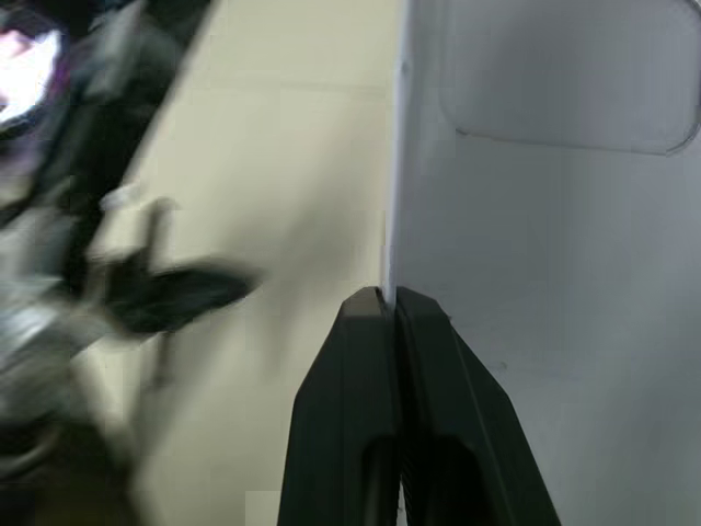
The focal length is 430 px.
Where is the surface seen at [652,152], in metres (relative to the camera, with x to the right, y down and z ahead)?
(0.108, -0.039, 0.151)

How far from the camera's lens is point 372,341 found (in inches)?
2.84

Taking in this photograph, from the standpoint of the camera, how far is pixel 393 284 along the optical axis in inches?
3.50

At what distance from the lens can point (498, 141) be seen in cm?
14.8

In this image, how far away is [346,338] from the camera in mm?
74

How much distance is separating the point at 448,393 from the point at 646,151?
13.9 cm

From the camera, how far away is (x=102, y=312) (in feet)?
0.843

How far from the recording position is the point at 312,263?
1.077ft

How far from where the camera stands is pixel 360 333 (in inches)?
2.92

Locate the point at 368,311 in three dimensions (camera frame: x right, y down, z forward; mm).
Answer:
(4, 9, 80)

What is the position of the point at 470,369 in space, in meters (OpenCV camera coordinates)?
(0.019, 0.017, 0.067)

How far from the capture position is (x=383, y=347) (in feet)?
0.233

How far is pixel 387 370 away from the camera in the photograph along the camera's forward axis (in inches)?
2.62
